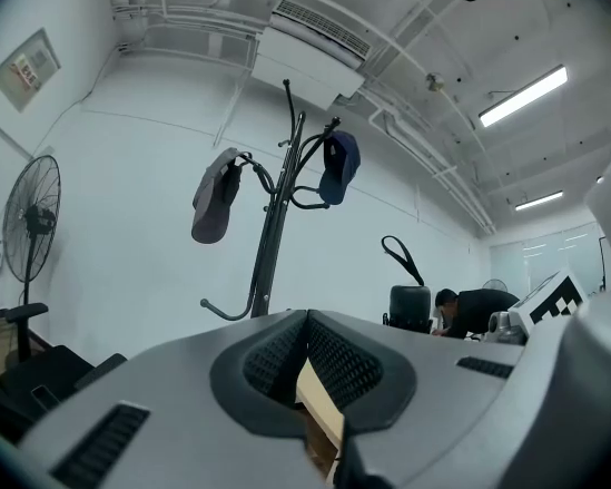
Question: If you measured straight from point (434,264) to point (373,206) with a ruler, what would you get?
Answer: 1.52 meters

Question: Give an estimate of the distance between point (173,243) and point (294,291).
Answer: 0.97 meters

Question: Which is at a greater distance from the camera, point (377,138) or point (308,306)?
Answer: Point (377,138)

Question: depth from camera for point (420,183)
Answer: 2.35 meters

Question: Which would the camera see as farther away: point (173,243) or point (294,291)?
Answer: Point (294,291)

Question: the camera and point (434,264) more than 1 meter apart?
Answer: Yes

Question: Need depth of point (373,206) from the camera.
Answer: 1.81 meters

